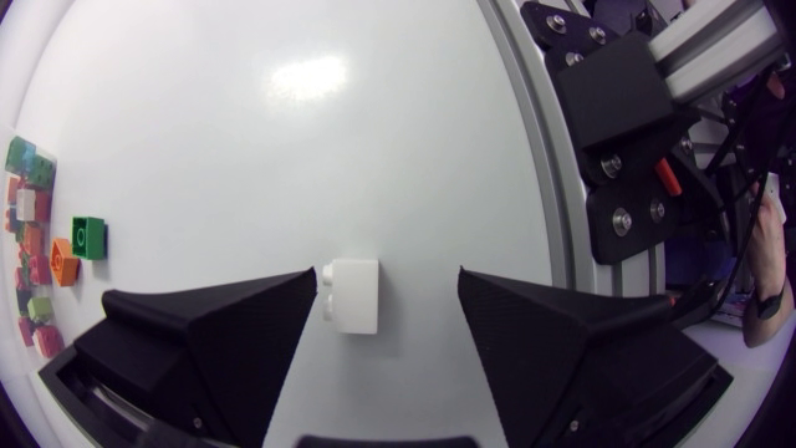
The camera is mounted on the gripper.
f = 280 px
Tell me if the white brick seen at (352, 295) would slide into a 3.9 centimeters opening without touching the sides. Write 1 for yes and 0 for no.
1

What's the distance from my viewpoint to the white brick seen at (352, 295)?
11.1 centimeters

